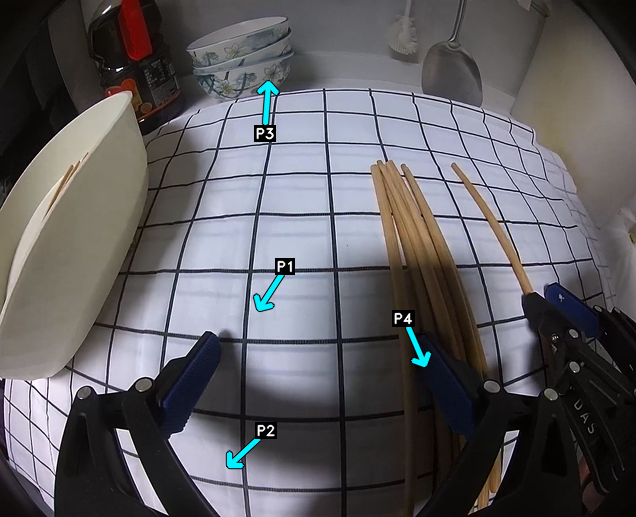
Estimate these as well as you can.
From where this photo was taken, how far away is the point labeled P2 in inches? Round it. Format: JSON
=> {"estimate_in": 3}
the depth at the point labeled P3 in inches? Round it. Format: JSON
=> {"estimate_in": 8}
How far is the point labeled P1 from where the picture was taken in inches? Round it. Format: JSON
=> {"estimate_in": 5}
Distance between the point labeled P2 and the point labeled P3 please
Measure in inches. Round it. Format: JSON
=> {"estimate_in": 12}
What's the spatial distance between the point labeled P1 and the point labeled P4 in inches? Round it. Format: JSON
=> {"estimate_in": 3}
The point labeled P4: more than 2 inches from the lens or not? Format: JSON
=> {"estimate": true}
